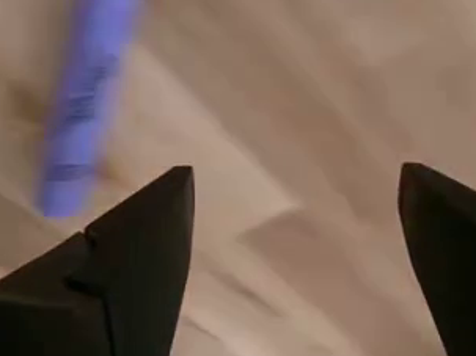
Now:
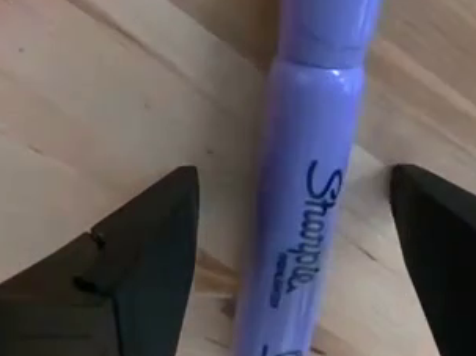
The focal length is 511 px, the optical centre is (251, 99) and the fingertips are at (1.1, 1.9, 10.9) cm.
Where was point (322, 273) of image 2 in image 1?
[101, 112]
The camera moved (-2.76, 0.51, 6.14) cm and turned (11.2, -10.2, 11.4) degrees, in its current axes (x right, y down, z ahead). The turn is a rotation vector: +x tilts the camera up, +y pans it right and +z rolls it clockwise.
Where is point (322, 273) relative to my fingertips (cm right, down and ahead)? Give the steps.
Match in image 1: (101, 112)
Lens distortion: small
Without the rotation = (101, 112) rotated by (-11.2, 10.2, -11.4) degrees = (208, 232)
Disparity in x = 208 − 322 = -114 px
Pixels from centre = 208 − 251 = -43 px
Depth = (focal length × move right − pixels from centre × move ahead) ÷ disparity = (511 × (-2.76) − (-43) × 6.14) ÷ (-114) = (-1410.36 − (-264.02)) ÷ (-114) = -1146.34 ÷ (-114) = 10.1 cm
Right of the camera = (x − centre x) × depth ÷ focal length = (322 − 251) × 10.1 ÷ 511 = 1.4 cm
Down from the camera = (y − centre y) × depth ÷ focal length = (273 − 99) × 10.1 ÷ 511 = 3.4 cm
Offset = (right, down, depth) − fingertips = (1.4, 3.4, 10.1) − (1.1, 1.9, 10.9) = (0.3, 1.5, -0.8) cm
Between the fingers? maybe
